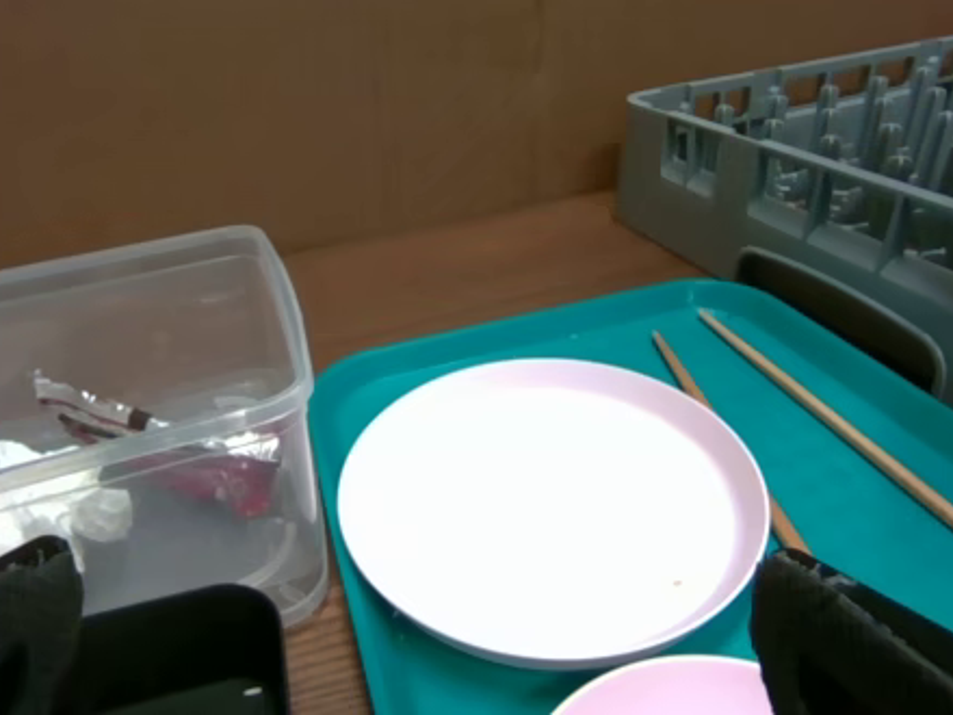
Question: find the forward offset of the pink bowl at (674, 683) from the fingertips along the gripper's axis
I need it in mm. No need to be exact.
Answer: ~66 mm

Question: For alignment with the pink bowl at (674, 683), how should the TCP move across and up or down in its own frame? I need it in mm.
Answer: right by 74 mm, down by 109 mm

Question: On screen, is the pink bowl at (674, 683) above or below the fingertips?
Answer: below

